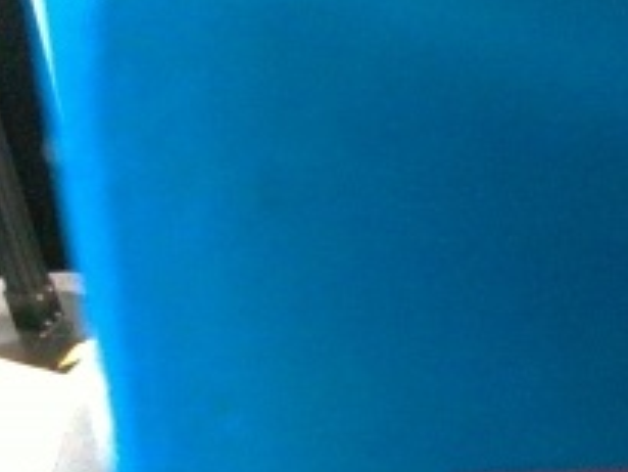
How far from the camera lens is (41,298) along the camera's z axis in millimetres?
1653

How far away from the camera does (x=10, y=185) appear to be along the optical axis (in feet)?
4.942

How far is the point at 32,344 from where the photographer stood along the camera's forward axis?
1.640 m

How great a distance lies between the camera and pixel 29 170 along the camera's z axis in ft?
4.991

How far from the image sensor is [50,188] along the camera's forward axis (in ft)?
5.077

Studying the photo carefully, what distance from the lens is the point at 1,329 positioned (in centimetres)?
171.6

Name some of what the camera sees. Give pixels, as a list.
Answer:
- cover [510,246]
